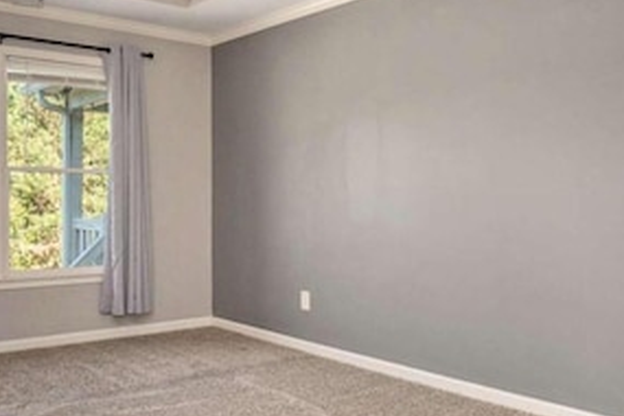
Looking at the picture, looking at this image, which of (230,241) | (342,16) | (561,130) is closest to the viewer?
(561,130)

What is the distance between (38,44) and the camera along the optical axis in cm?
457

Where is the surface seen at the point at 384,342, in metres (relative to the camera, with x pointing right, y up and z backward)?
(0.42, -0.80, -4.17)

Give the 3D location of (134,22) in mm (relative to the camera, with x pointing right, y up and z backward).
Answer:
(-1312, 1358, -4965)

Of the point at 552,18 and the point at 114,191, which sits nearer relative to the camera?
the point at 552,18

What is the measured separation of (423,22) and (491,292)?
1534 mm

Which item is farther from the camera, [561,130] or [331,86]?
[331,86]

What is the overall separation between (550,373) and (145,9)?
3.38 m

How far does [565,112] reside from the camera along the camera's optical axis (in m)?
3.33

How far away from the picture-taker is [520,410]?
346 cm

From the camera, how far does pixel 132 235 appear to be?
490 centimetres

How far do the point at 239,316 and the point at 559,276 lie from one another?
2601 mm

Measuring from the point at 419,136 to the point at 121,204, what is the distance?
2.19 meters

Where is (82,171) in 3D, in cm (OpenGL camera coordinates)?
(-168, 26, -488)

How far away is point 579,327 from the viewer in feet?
10.8

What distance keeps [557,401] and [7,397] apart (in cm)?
271

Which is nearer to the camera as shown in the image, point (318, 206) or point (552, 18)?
point (552, 18)

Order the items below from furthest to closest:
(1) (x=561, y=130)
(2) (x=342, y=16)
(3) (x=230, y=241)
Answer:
(3) (x=230, y=241)
(2) (x=342, y=16)
(1) (x=561, y=130)

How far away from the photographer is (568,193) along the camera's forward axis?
3.33 meters

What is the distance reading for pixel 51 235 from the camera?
4.77 meters

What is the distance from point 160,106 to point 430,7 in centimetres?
226

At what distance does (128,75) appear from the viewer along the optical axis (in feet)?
16.1

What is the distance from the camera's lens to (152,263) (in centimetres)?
511
